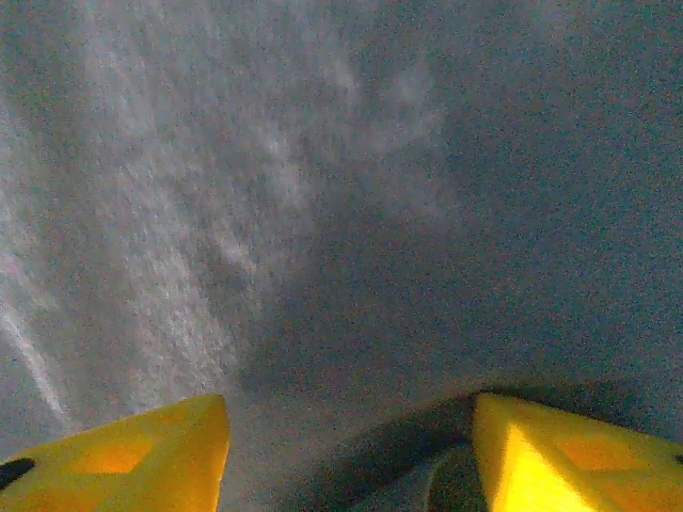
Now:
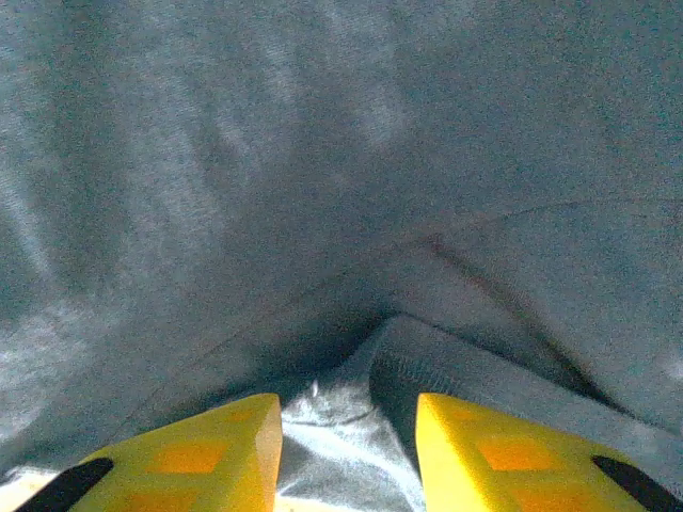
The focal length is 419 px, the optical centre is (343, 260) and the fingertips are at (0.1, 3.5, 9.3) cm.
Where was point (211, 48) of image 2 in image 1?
[200, 152]
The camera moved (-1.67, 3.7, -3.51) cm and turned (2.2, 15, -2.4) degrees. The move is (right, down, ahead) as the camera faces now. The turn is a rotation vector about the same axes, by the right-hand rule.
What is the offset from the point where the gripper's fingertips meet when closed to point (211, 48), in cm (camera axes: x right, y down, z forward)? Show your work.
In image 1: (200, 152)
Lens distortion: small
With the camera's turn undone = (200, 152) rotated by (-2.2, -15, 2.4) degrees = (70, 146)
Parallax in x = 70 - 211 = -141 px
Pixels from centre = 70 - 343 = -273 px
Depth = (focal length * move right - pixels from centre * move ahead) / parallax = (419 * (-1.67) - (-273) * (-3.51)) / (-141) = (-699.73 - 958.23) / (-141) = -1657.96 / (-141) = 11.8 cm
Right of the camera = (x - centre x) * depth / focal length = (211 - 343) * 11.8 / 419 = -3.7 cm
Down from the camera = (y - centre y) * depth / focal length = (48 - 260) * 11.8 / 419 = -6.0 cm
From the fingertips = (right, down, depth) - fingertips = (-3.7, -6.0, 11.8) - (0.1, 3.5, 9.3) = (-3.8, -9.5, 2.5) cm
Between the fingers? no
